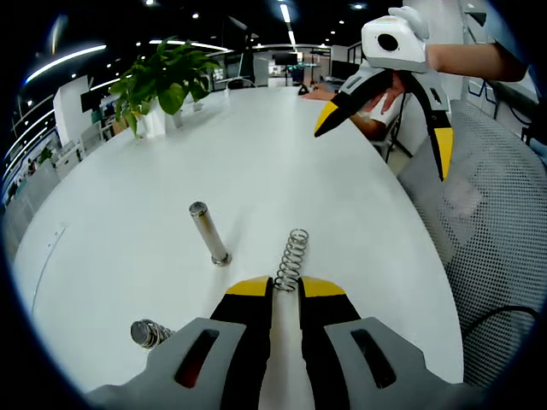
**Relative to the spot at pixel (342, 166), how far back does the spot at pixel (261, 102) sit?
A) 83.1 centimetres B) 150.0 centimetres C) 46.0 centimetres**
C

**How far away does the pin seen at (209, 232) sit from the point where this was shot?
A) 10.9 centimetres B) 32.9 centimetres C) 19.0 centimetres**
A

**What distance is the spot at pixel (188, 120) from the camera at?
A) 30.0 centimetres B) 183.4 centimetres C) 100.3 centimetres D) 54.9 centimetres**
D

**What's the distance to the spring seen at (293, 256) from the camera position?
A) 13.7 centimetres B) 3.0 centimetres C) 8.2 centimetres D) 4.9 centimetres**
A

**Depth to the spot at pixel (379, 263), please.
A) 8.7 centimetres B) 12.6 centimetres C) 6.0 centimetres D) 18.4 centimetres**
B

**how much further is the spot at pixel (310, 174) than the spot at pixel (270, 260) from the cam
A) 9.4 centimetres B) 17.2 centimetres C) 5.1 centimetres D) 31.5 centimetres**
A

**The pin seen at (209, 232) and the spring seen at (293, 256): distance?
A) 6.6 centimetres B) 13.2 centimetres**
A

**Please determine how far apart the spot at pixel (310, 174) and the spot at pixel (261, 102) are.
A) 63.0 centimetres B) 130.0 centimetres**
A

